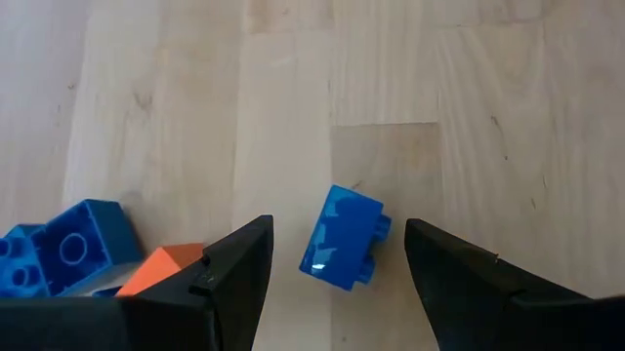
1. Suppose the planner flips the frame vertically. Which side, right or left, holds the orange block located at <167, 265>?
left
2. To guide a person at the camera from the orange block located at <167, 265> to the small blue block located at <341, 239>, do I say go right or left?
right
